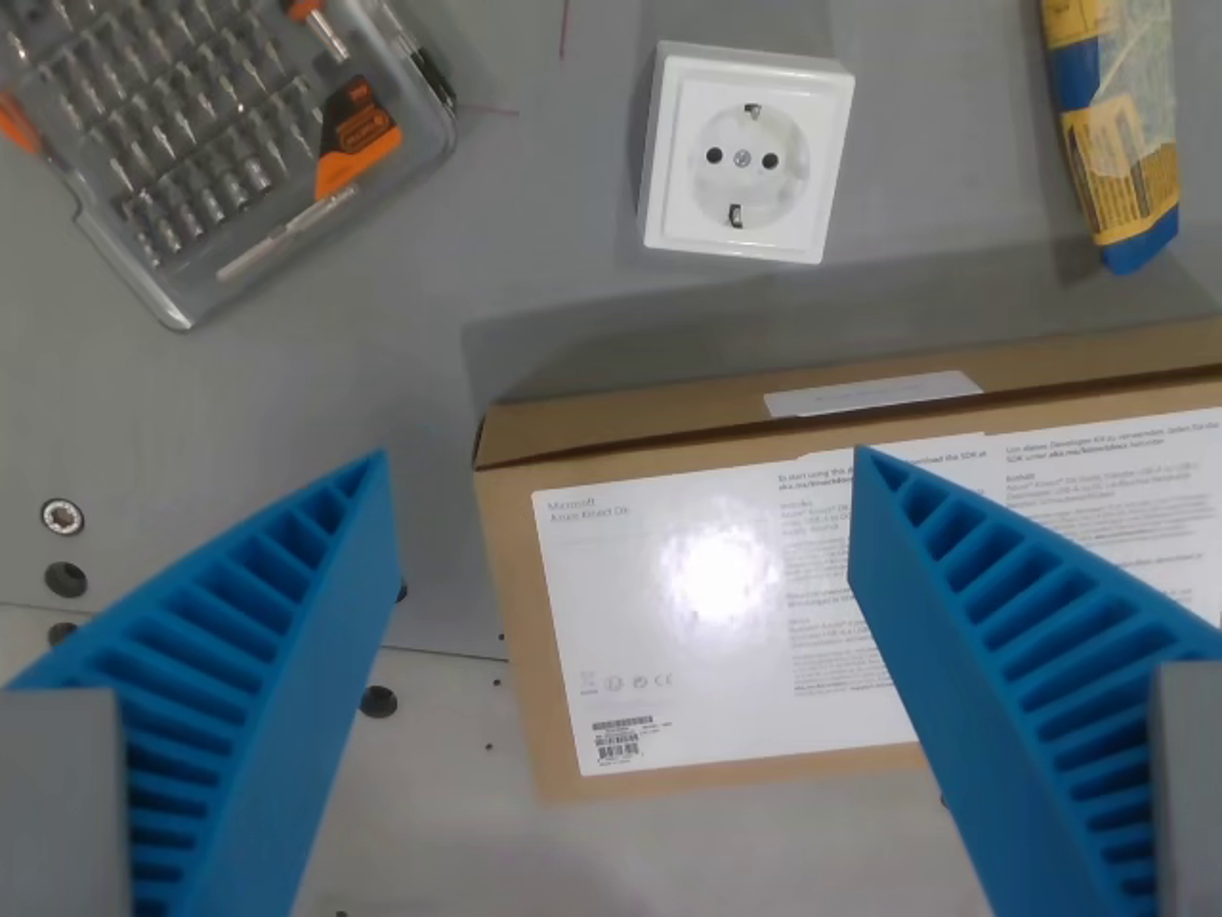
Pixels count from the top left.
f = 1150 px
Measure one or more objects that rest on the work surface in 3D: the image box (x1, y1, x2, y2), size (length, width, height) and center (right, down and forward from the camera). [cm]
white power socket: [640, 42, 855, 264]; [6.3, 6.3, 5.1]; [4.3, -10.7, 39.8] cm

